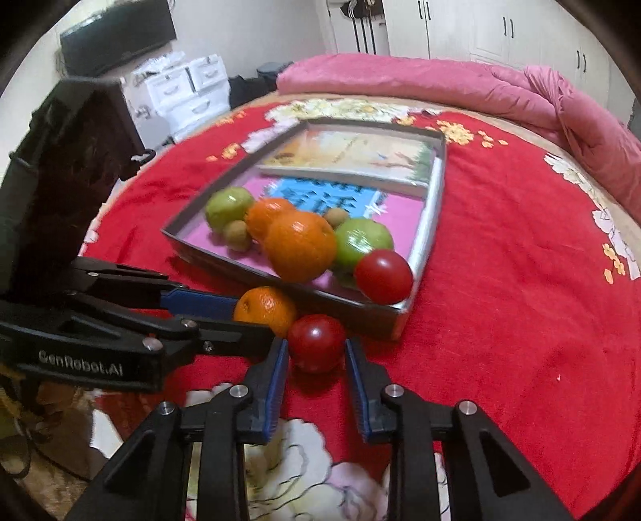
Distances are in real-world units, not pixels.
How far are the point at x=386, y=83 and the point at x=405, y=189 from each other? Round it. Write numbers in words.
twenty-one inches

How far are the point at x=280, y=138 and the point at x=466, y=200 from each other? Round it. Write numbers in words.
ten inches

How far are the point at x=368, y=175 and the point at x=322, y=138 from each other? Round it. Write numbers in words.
six inches

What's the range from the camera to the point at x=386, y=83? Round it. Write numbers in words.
twenty inches

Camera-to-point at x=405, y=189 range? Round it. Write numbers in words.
nine inches

